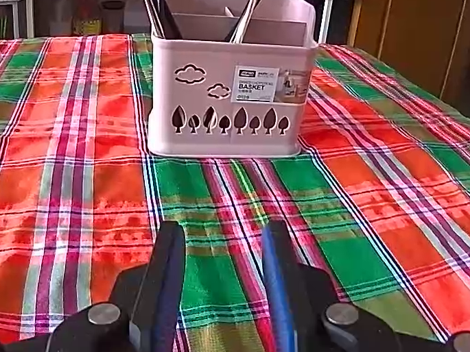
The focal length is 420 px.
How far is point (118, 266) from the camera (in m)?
0.257
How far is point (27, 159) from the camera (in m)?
0.342
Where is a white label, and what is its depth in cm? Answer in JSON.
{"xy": [256, 84], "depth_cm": 36.9}
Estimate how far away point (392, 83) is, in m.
0.636
